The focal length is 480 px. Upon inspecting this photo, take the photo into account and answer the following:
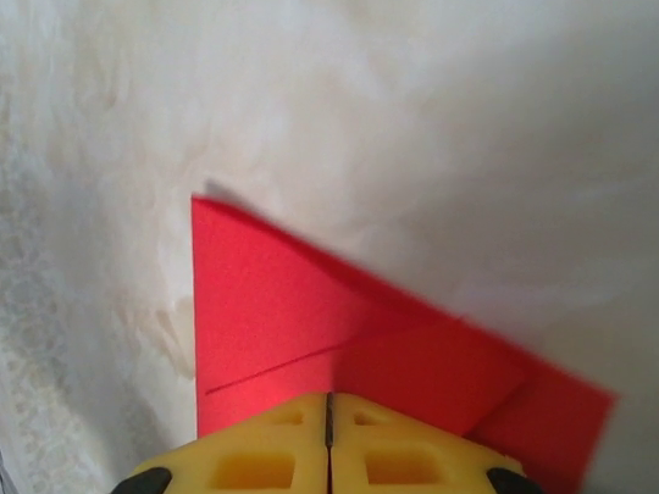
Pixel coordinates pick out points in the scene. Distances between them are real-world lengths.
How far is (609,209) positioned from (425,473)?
0.045 m

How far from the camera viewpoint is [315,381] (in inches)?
3.87

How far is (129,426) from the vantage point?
196 mm

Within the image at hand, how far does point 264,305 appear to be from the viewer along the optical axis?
0.345ft

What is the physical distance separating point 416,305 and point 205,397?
0.270ft

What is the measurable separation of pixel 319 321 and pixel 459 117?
47 millimetres

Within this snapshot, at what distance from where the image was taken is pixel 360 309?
3.36 inches

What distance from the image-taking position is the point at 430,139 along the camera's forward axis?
69mm

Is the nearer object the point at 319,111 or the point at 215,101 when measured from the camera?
the point at 319,111

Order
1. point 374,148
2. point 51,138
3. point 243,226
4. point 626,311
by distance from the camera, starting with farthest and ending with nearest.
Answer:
point 51,138 → point 243,226 → point 374,148 → point 626,311

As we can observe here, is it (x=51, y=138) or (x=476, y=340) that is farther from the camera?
(x=51, y=138)

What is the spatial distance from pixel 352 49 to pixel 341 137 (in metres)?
0.014

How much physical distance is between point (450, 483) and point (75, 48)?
0.171 metres

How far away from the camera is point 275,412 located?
81 millimetres

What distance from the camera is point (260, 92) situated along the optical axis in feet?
0.310

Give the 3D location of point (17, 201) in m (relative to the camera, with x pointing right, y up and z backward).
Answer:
(-0.171, 0.025, -0.260)

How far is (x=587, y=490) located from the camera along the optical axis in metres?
0.063

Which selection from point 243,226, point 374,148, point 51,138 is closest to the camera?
point 374,148

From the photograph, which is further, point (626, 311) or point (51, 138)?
point (51, 138)

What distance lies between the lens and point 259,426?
0.249ft

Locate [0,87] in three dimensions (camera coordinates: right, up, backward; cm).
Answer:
(-16.7, 8.1, -24.0)

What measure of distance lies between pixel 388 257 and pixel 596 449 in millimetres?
39

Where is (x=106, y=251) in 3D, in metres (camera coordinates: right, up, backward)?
(-0.081, -0.002, -0.174)
